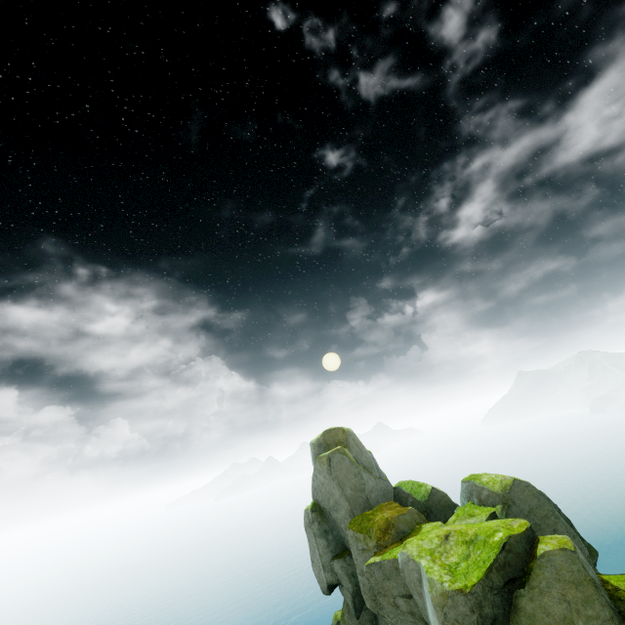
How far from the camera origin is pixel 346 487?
1329 centimetres

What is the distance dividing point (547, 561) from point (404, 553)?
10.5 ft

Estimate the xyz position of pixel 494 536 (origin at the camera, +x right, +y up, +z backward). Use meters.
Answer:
(4.47, -5.50, -7.67)

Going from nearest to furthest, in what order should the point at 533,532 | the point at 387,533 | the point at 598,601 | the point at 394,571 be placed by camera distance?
the point at 598,601, the point at 533,532, the point at 394,571, the point at 387,533

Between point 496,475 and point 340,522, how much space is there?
6480mm

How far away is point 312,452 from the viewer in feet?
51.9

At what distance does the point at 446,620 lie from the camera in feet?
21.8

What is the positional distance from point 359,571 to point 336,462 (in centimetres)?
386

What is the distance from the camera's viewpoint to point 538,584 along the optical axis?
6688mm

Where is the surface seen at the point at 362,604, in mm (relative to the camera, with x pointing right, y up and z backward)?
(1949, -11334, -12109)

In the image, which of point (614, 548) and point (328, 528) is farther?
point (614, 548)

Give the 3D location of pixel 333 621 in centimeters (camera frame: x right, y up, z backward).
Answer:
(90, -1328, -1342)

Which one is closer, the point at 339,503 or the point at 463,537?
the point at 463,537

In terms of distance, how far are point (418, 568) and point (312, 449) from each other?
27.7ft

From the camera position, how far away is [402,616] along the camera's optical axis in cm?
884

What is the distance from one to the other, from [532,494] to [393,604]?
215 inches

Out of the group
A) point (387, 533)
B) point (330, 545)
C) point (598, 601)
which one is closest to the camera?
point (598, 601)

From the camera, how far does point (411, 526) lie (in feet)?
36.3

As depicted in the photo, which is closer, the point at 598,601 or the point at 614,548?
the point at 598,601

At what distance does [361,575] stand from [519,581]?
18.6 feet

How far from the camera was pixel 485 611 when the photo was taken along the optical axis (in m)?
6.59

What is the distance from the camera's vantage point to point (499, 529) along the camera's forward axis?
7.85 meters

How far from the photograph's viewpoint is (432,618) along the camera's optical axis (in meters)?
7.04
